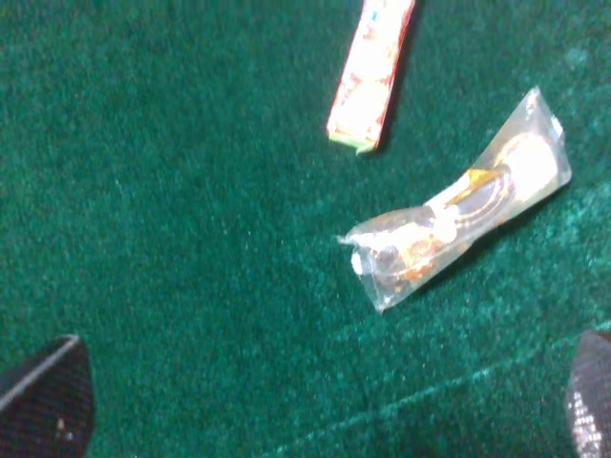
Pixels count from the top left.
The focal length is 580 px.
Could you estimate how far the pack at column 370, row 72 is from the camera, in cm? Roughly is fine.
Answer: roughly 32cm
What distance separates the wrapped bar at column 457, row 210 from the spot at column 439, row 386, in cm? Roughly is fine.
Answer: roughly 10cm
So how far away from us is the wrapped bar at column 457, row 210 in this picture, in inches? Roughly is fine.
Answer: roughly 11in
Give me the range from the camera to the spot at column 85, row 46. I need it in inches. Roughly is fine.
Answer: roughly 14in
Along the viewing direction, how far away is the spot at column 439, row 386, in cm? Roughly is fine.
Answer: roughly 32cm
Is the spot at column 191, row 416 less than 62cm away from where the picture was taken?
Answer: yep
